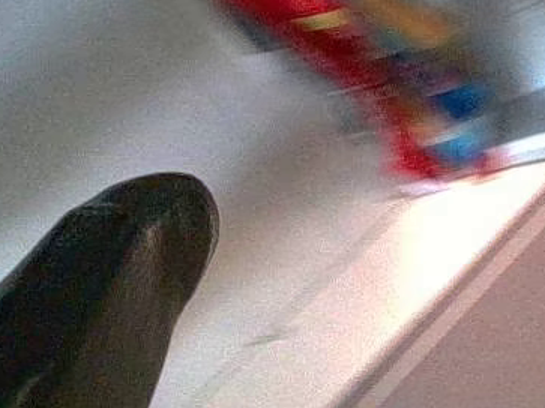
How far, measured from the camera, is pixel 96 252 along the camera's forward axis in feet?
0.236

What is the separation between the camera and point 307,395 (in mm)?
711

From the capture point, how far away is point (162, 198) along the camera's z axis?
0.282ft

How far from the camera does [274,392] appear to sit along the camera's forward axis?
0.705 metres

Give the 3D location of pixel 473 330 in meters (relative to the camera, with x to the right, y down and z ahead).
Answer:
(0.258, 0.163, 0.770)

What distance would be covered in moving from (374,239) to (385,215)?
0.034m

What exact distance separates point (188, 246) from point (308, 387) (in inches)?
25.72

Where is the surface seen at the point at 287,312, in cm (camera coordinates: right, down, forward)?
(1.9, 12.4, 71.2)

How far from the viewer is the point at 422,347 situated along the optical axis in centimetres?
75.4

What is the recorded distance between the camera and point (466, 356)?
0.767 meters

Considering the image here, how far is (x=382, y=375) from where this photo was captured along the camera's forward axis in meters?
0.741

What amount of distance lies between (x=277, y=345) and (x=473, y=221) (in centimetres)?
29.3

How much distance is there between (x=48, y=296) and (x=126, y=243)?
1.0 centimetres

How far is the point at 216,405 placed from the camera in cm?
69.1

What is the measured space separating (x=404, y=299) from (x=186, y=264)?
67.8cm

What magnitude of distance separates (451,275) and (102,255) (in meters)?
0.730

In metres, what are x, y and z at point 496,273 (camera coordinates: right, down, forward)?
(0.292, 0.092, 0.775)

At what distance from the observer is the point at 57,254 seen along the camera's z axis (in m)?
0.072
